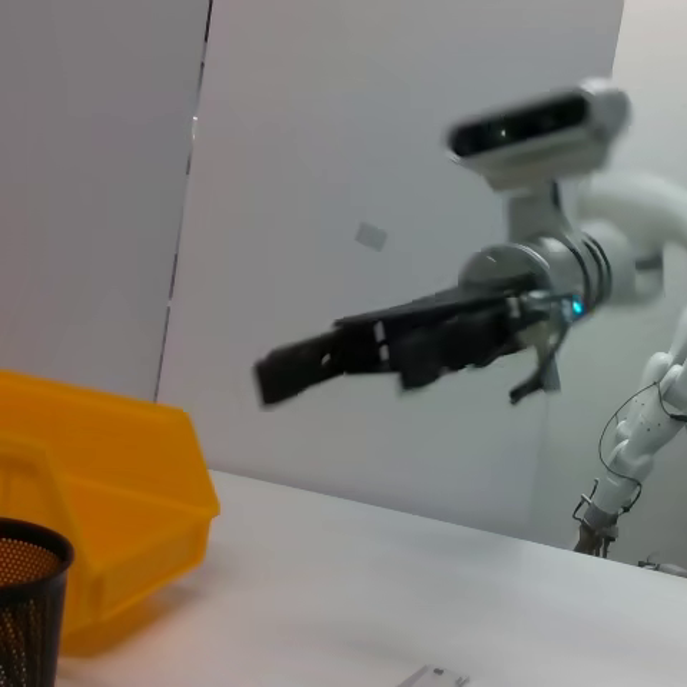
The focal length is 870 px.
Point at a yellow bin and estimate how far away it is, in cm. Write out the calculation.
Pixel: (88, 487)
Edges: (110, 394), (110, 647)
Span in pixels = 647 - 394 = 253 px
Real span ≈ 16.5 cm
Depth = focal length × real span / span in pixels = 870 × 16.5 / 253 = 56.7 cm
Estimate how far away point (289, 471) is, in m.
0.893
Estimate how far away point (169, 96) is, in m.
0.832
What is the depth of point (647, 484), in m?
2.631
